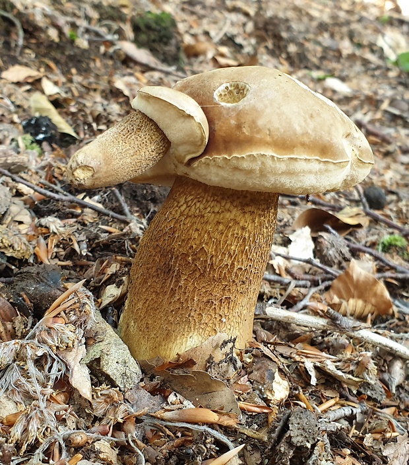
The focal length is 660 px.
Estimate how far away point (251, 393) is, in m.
0.345
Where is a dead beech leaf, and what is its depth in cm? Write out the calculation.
Position in the image: (202, 390)
Edges: (159, 372), (238, 405)
Size in pixels = √((238 - 159)² + (405 - 372)²) = 86 px
Real size ≈ 4.3 cm
Distance = focal length · real size / size in pixels = 660 · 4.3 / 86 = 33.0 cm
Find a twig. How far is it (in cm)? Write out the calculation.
Position in the image: (191, 427)
Edges: (143, 417), (233, 445)
Size in pixels = √((233 - 143)² + (445 - 417)²) = 94 px
Real size ≈ 4.4 cm
Distance = focal length · real size / size in pixels = 660 · 4.4 / 94 = 30.9 cm
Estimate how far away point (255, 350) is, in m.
0.365
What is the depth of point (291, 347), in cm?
38.9
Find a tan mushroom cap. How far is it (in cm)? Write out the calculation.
Position in the image: (269, 136)
Edges: (176, 88), (372, 154)
Size in pixels = √((372 - 176)² + (154 - 88)²) = 207 px
Real size ≈ 9.1 cm
Distance = focal length · real size / size in pixels = 660 · 9.1 / 207 = 29.0 cm
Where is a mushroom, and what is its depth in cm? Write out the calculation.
Position in the image: (227, 201)
Edges: (134, 355), (295, 80)
Size in pixels = √((295 - 134)² + (355 - 80)²) = 319 px
Real size ≈ 15.5 cm
Distance = focal length · real size / size in pixels = 660 · 15.5 / 319 = 32.1 cm
